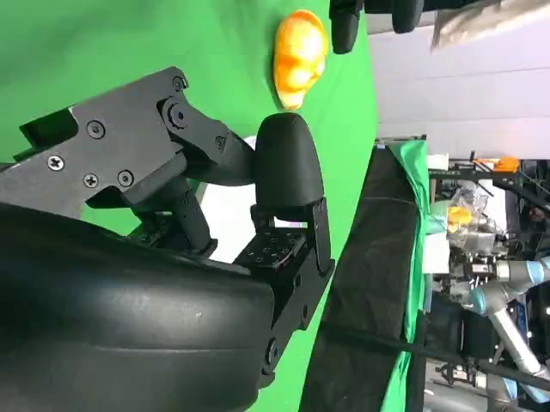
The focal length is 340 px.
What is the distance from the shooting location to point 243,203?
343 millimetres

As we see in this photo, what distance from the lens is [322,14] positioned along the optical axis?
1.600 ft

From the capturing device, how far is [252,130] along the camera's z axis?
354 millimetres

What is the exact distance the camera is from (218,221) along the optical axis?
1.018 feet
